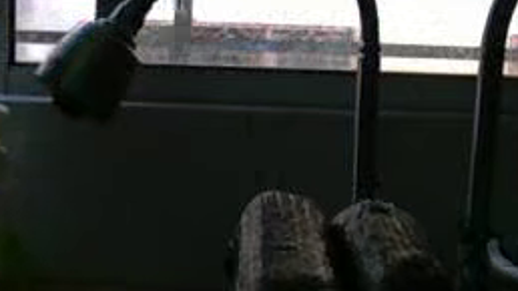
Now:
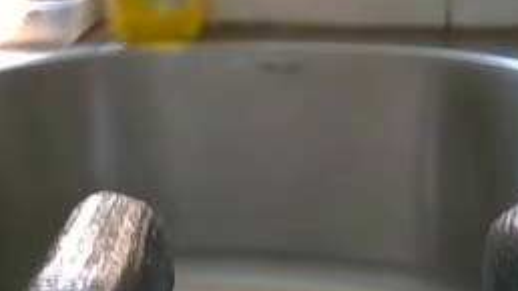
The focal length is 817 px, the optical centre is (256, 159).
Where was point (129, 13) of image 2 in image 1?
out of view
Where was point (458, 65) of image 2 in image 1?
out of view
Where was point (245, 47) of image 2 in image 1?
out of view
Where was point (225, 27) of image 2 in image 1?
out of view
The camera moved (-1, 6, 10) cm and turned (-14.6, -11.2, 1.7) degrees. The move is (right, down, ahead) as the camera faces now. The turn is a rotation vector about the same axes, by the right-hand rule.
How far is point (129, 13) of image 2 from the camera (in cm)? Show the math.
In image 1: out of view, so can't triangulate
Depth ~ 59.0 cm
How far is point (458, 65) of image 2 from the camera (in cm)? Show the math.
In image 1: out of view, so can't triangulate
Depth ~ 53.8 cm
